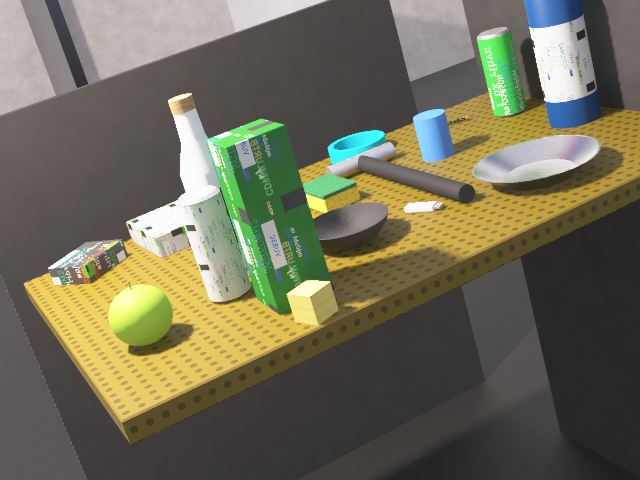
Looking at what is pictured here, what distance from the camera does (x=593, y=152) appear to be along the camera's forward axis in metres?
1.28

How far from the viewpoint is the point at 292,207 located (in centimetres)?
111.2

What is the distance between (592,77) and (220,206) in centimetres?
60.8

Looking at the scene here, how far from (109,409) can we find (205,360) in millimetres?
112

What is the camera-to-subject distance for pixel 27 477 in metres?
2.48

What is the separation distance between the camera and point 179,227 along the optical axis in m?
1.43

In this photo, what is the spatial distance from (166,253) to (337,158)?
337mm

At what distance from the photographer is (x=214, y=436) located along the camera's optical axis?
6.674 ft

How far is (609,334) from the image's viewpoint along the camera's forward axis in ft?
5.71

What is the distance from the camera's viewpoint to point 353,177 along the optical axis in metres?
1.54

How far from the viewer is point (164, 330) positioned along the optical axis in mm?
1143

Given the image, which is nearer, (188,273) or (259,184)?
(259,184)

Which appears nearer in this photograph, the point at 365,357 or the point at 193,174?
the point at 193,174

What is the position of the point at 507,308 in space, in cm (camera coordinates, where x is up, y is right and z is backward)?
(-17.6, 48.1, -260.3)

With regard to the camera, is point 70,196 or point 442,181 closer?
point 442,181

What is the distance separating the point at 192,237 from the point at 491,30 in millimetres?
668

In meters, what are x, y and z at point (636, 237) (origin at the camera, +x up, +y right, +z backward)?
(0.004, 0.489, -1.569)
